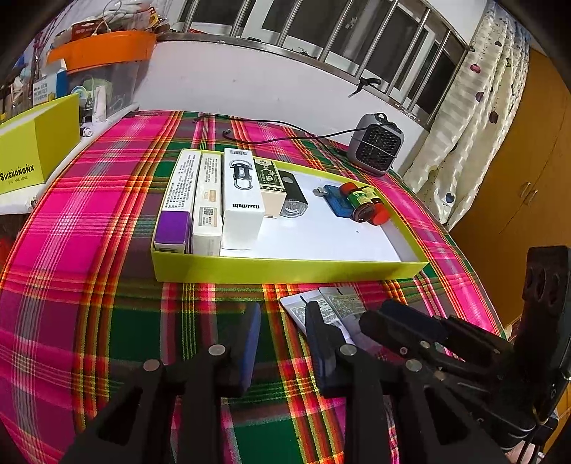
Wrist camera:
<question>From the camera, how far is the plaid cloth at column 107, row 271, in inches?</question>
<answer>5.1 in.</answer>
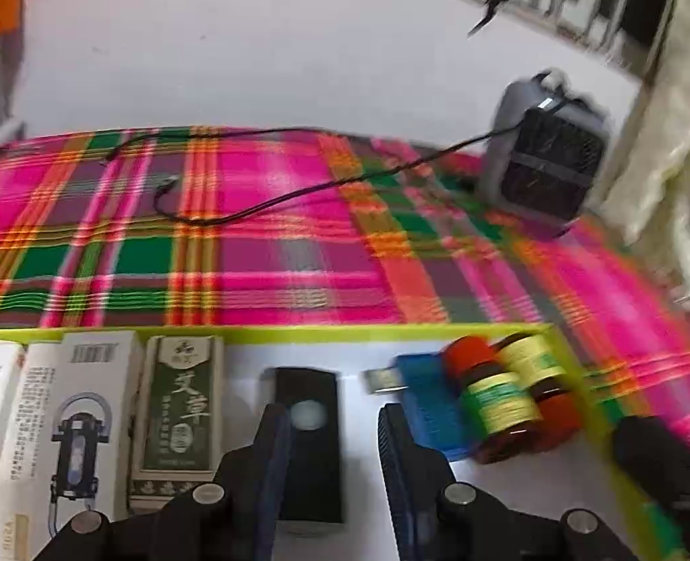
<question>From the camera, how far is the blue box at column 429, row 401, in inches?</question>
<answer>6.8 in.</answer>
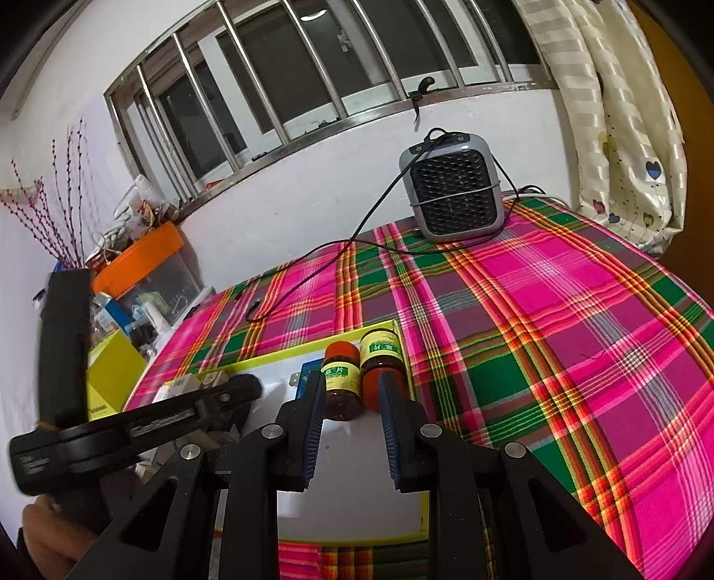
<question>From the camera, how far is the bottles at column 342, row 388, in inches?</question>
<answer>6.7 in.</answer>
